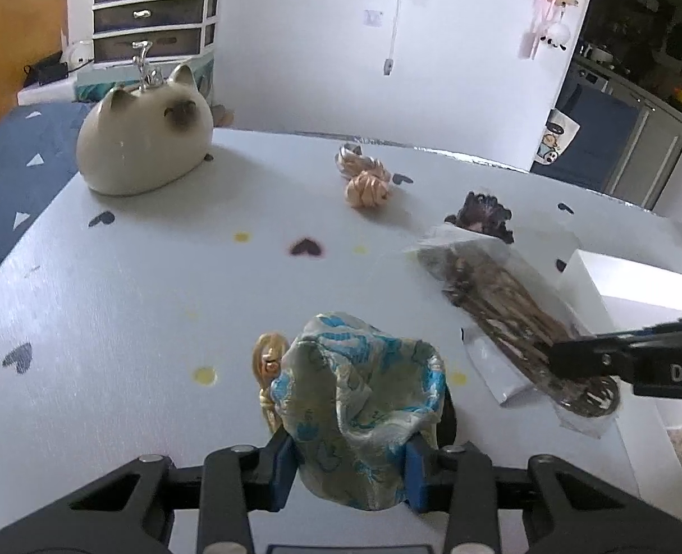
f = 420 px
Q1. Tell me the distance from the camera to the point at x=568, y=517. Measure in cm. Digits only.
A1. 6.1

Q2. I need the actual distance from the point at x=291, y=538 to the point at x=528, y=93, not the on-screen one. Measure in cm. Digits only.
A2. 148.3

Q3. Find the distance between the point at x=528, y=93 and the camera. Measure in cm. Digits only.
A3. 125.3

Q4. Find how much deeper the point at x=679, y=122 is than the point at x=472, y=76 in this image. Measure in cm. Digits only.
A4. 38.2

Q5. Depth reading at the point at x=291, y=538? Measure in cm. Digits only.
A5. 19.1

Q6. please estimate depth for the point at x=96, y=351
Measure in cm. Digits only.
A6. 26.5

Q7. What's the z-distance of the point at x=584, y=462 from the camera? Measure in cm. Digits only.
A7. 24.6

Q8. How far do you reckon the point at x=96, y=351 is from the point at x=472, y=76? Measure in cm. Digits only.
A8. 134.8

